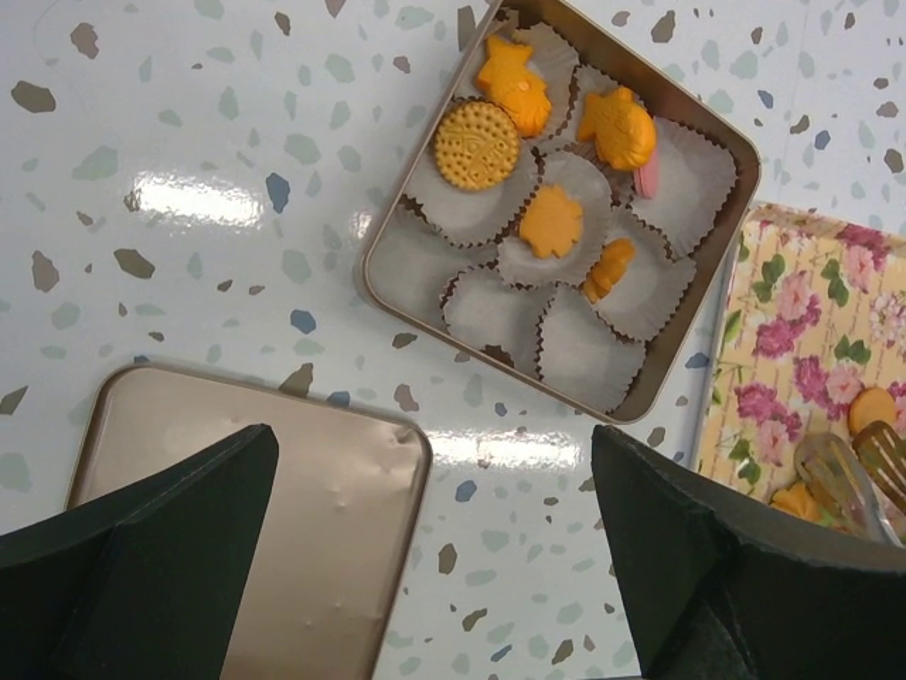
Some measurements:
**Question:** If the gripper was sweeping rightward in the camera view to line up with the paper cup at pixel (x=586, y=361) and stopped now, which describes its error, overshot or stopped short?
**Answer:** Stopped short.

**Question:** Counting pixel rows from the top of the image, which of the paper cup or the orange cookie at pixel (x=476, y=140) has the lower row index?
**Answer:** The orange cookie.

